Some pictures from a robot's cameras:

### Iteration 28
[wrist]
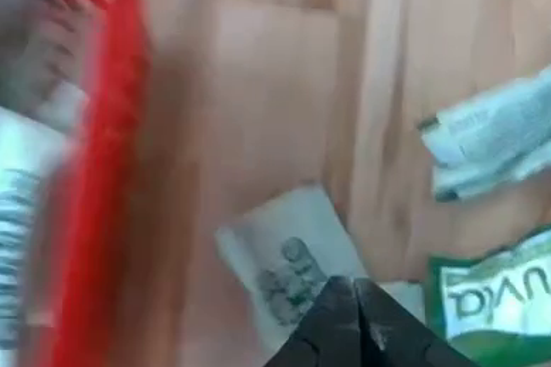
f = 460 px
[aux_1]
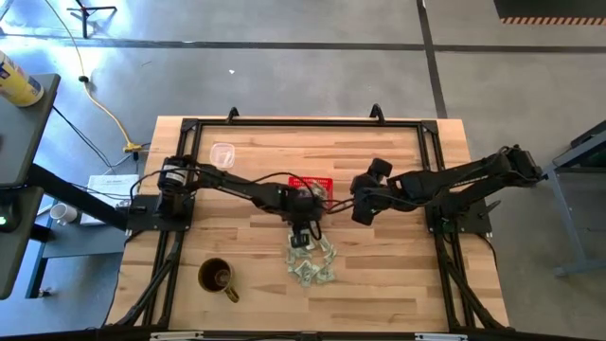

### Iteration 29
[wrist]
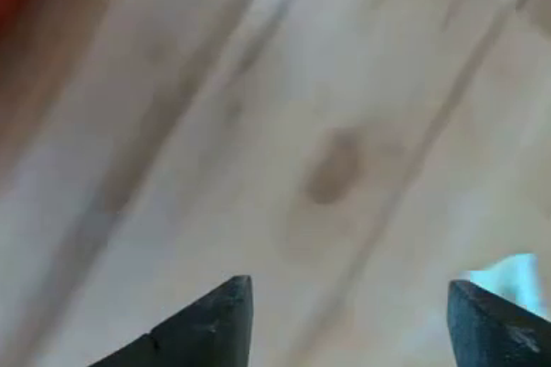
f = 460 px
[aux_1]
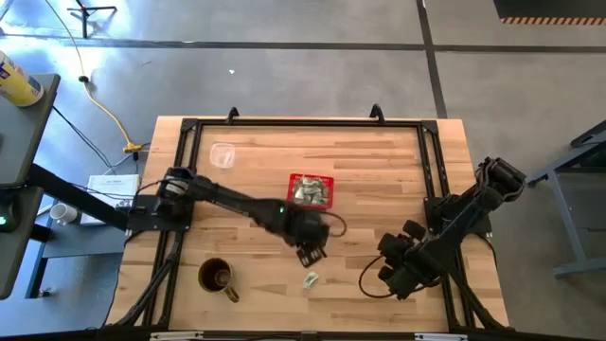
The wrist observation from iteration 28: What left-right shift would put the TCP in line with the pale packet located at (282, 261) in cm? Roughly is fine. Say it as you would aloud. Left two centimetres.
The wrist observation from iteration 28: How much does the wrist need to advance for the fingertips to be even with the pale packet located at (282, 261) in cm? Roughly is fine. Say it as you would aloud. Two centimetres.
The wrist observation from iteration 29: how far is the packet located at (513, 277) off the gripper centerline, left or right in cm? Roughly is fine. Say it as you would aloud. Right eight centimetres.
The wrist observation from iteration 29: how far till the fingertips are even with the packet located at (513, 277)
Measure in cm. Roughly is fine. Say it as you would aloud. Nine centimetres.
